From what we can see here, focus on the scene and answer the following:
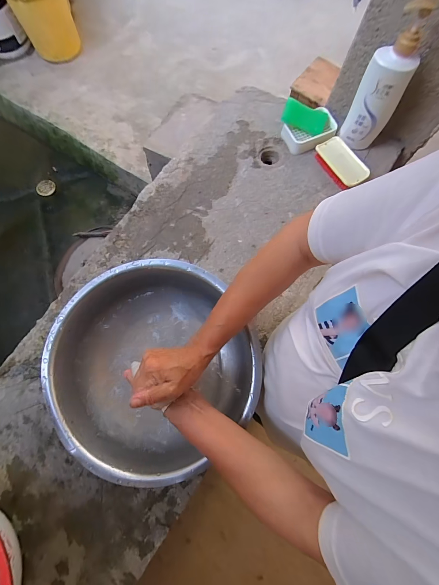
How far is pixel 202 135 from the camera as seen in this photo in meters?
0.716

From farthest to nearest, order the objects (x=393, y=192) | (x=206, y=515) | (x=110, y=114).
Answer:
(x=110, y=114)
(x=206, y=515)
(x=393, y=192)

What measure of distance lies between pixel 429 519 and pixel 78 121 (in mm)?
2010

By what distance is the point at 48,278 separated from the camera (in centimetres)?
152.8

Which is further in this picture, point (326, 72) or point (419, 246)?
point (326, 72)

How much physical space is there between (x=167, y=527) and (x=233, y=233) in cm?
61.0

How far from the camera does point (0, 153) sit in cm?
164.6

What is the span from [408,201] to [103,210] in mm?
1705

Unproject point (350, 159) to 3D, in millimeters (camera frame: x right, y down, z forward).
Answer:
(307, -308, 661)

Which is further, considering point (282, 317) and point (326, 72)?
point (326, 72)

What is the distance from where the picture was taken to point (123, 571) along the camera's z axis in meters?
0.427

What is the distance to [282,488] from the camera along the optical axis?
285 millimetres

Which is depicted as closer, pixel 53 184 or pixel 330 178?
pixel 330 178

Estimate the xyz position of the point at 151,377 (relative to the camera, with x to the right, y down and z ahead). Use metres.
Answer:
(-0.086, 0.109, 0.322)

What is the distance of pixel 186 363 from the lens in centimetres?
34.3

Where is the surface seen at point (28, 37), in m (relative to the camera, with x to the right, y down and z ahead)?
(-1.113, -1.465, 1.638)

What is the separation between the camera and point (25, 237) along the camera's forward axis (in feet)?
5.272

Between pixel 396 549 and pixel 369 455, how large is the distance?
5.6cm

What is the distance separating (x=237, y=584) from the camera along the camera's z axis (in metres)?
1.016

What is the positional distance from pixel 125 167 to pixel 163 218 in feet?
3.499

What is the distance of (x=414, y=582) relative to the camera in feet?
0.492

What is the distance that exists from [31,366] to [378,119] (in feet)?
3.030

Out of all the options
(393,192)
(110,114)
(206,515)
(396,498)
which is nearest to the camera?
(396,498)
